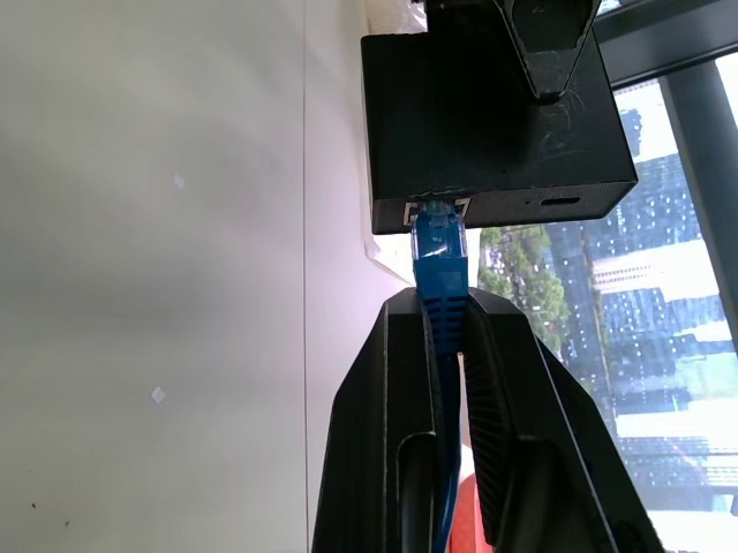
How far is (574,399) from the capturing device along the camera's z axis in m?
0.065

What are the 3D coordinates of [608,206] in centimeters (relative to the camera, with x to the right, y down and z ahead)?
(5.5, -1.6, 10.1)

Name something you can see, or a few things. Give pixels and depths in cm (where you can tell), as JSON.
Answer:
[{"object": "small black box", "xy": [496, 108], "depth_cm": 9.9}, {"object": "blue Ethernet cable", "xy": [439, 260]}]

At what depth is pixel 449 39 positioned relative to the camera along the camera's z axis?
0.353ft

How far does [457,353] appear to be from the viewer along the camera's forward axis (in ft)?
0.292

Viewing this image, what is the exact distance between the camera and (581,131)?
9.7cm

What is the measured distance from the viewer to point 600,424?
6.3 centimetres

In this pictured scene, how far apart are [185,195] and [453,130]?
0.521ft

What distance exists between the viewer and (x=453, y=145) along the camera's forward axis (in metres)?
0.098

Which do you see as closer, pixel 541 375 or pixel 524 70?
pixel 541 375

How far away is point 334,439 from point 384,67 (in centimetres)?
8.6

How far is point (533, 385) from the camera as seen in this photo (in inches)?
2.54

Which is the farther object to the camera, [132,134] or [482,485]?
[132,134]

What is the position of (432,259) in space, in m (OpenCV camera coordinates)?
(0.014, -0.003, 0.092)

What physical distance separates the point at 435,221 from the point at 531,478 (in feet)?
0.169

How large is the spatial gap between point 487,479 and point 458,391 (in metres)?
0.021

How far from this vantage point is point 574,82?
100 millimetres

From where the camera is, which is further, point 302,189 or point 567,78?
point 302,189
